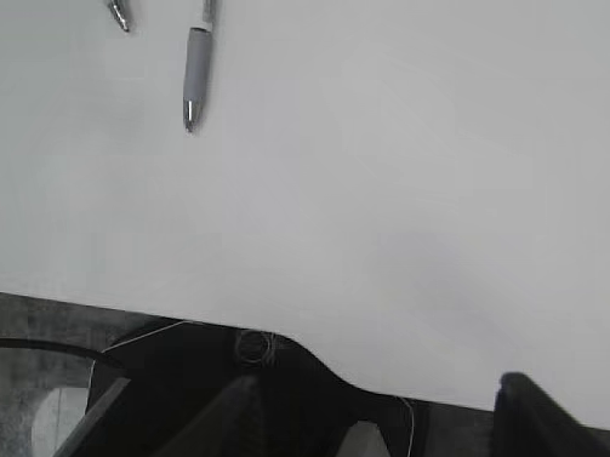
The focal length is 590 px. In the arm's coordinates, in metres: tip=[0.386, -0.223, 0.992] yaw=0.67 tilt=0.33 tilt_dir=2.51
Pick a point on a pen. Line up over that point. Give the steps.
Pen: at (200, 35)
Spot straight below the gripper: (400, 273)
Gap right in the picture ≈ -0.109 m
Gap up in the picture ≈ 0.130 m
Picture right, in the arm's axes = (cos(yaw), sin(yaw)) = (cos(0.67), sin(0.67)) = (0.784, 0.621)
Picture up, in the arm's axes = (-sin(yaw), cos(yaw)) = (-0.621, 0.784)
Move = gap right · picture right + gap up · picture up = -0.109 · (0.784, 0.621) + 0.130 · (-0.621, 0.784) = (-0.166, 0.034) m
Goal = tip + move = (0.386, -0.223) + (-0.166, 0.034) = (0.220, -0.189) m
Length of the move = √((-0.166)² + 0.034²) = 0.169 m
Lined up before moving (within 0.02 m)? 0.169 ≥ 0.02, so no
